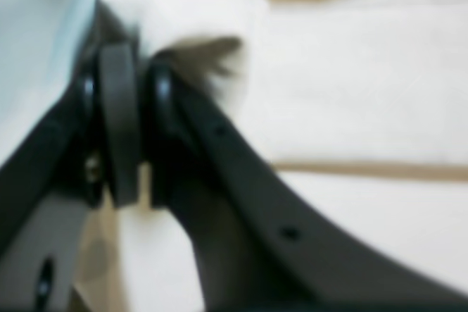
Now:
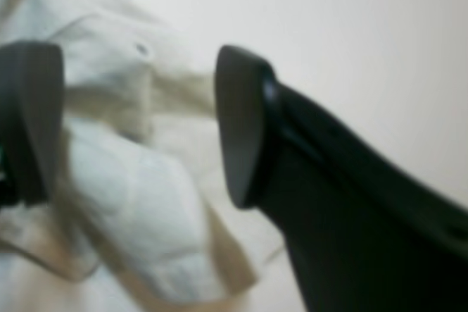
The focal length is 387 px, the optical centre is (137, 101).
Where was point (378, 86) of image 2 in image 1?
out of view
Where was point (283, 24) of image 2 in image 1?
out of view
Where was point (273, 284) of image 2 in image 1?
out of view
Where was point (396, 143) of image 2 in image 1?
out of view
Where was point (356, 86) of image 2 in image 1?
out of view
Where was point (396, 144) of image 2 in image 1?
out of view
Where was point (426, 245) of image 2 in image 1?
on the gripper
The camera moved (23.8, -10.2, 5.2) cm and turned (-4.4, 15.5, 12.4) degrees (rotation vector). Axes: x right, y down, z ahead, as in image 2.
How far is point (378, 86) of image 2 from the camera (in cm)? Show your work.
Match in image 1: out of view, so can't triangulate
Estimated depth: about 21.9 cm
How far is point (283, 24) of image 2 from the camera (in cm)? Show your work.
Match in image 1: out of view, so can't triangulate
Estimated depth: about 20.5 cm
